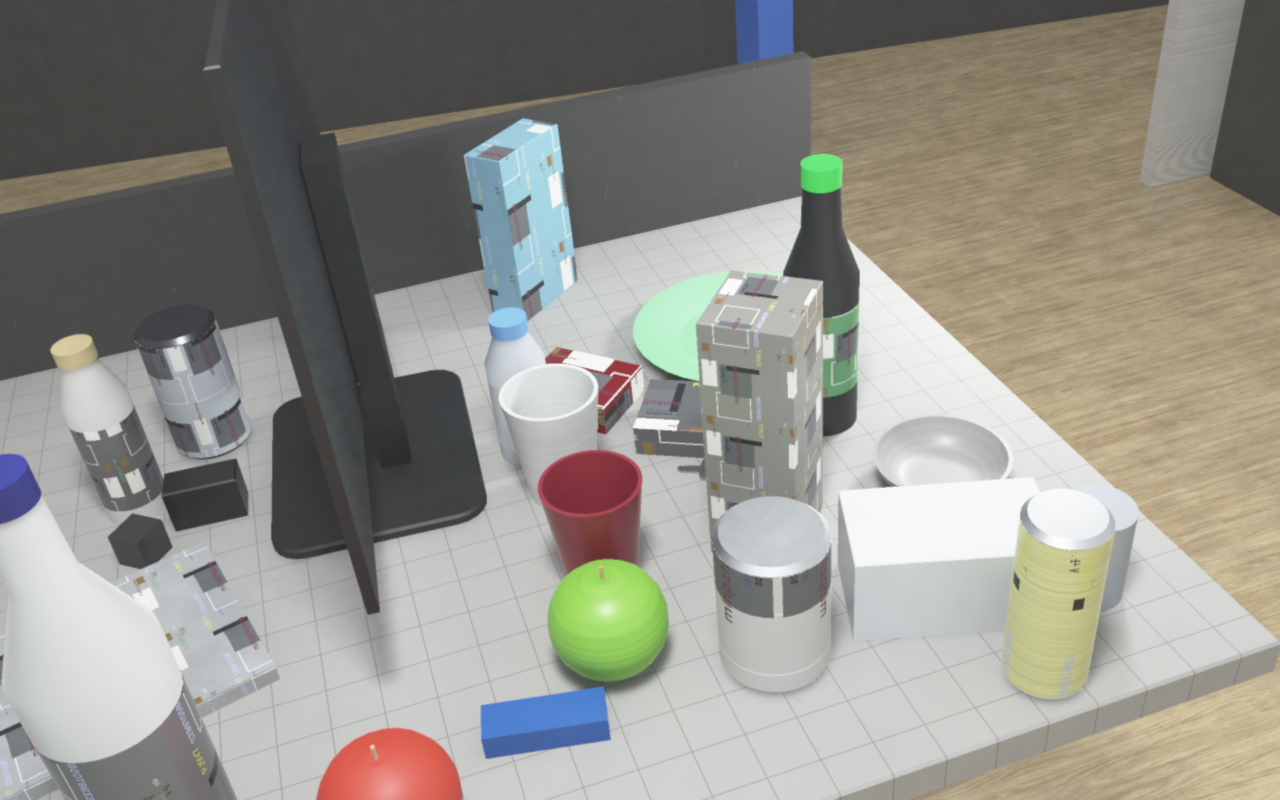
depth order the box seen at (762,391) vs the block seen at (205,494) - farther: The block.
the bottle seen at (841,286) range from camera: 92.2 centimetres.
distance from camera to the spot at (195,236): 117.1 centimetres.
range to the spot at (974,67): 330.2 centimetres.
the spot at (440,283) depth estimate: 127.2 centimetres.
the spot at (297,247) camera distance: 71.8 centimetres.
